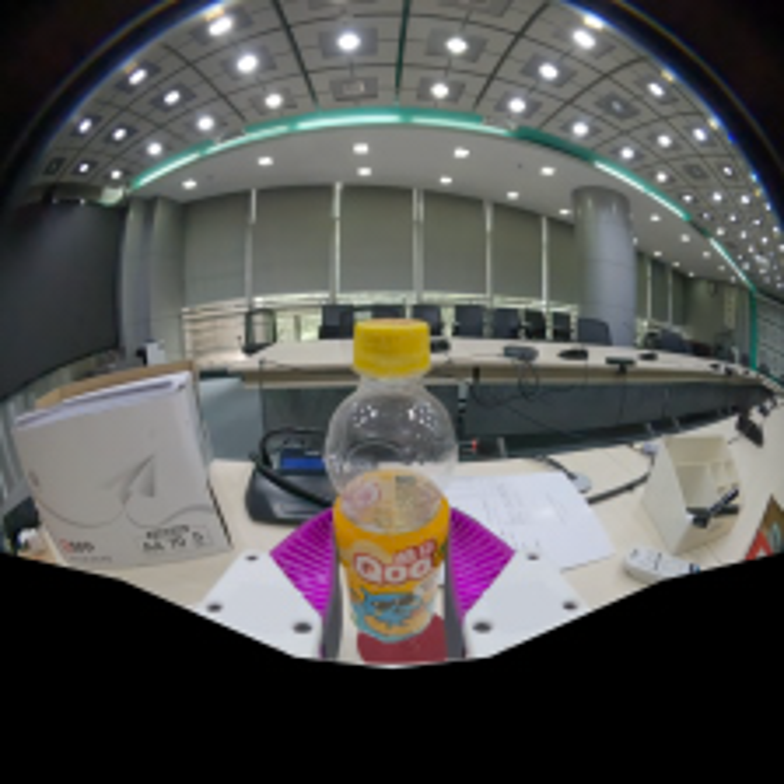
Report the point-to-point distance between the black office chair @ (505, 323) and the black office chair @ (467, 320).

74.4 cm

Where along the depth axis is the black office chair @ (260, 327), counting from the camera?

438.1 cm

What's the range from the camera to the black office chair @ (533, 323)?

525.5 cm

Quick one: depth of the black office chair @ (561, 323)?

533.8 cm

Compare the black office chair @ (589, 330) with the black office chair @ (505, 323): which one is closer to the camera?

the black office chair @ (589, 330)

